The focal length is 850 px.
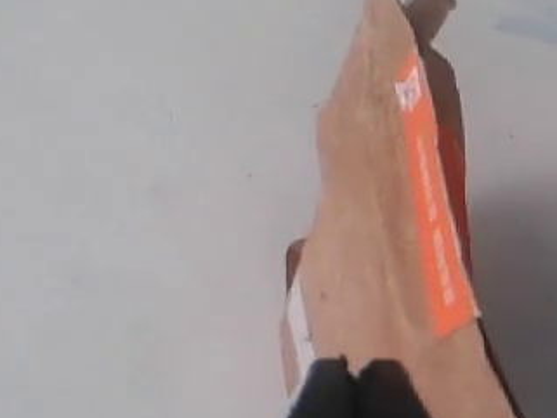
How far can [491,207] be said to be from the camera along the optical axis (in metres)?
0.363

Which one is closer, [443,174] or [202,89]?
[443,174]

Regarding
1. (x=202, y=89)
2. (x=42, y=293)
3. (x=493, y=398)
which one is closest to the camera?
(x=493, y=398)

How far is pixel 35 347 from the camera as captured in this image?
1.138 ft

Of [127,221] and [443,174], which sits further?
[127,221]

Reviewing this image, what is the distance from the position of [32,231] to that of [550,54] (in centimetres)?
25.0

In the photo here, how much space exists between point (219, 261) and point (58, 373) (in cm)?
7.6

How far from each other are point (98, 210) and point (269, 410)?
11.7 centimetres

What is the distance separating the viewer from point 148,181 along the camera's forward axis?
1.254 feet

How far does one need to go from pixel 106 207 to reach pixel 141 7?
0.115 m

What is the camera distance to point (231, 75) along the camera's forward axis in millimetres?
409

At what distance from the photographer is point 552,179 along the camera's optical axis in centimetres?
36.8

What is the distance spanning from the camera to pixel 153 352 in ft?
1.124

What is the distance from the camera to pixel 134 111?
40.2 cm

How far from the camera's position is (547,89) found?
0.392 meters

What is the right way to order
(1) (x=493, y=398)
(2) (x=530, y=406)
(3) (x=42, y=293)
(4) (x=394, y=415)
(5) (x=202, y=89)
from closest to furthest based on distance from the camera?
(4) (x=394, y=415), (1) (x=493, y=398), (2) (x=530, y=406), (3) (x=42, y=293), (5) (x=202, y=89)

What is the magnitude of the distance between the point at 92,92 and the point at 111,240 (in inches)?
3.16

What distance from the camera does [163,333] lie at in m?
0.347

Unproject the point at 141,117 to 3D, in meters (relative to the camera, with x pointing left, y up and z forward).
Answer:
(0.063, 0.043, 0.400)

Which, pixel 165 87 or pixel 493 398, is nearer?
pixel 493 398

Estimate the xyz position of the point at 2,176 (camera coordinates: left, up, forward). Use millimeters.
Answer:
(121, 15, 388)

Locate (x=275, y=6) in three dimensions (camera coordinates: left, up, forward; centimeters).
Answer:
(0.2, 10.2, 43.0)

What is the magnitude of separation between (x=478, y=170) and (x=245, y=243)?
10.7cm
